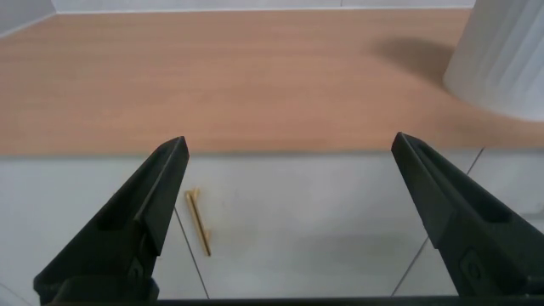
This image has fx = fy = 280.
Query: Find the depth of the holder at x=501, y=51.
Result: 28.6 cm.
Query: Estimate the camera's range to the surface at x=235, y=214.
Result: 37.8 cm.
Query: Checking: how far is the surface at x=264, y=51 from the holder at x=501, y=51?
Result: 33.6 cm.
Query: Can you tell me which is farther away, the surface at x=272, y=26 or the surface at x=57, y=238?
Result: The surface at x=272, y=26.
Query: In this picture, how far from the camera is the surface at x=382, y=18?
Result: 67.0 cm.
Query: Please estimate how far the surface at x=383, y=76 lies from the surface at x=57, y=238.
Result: 54.3 cm.
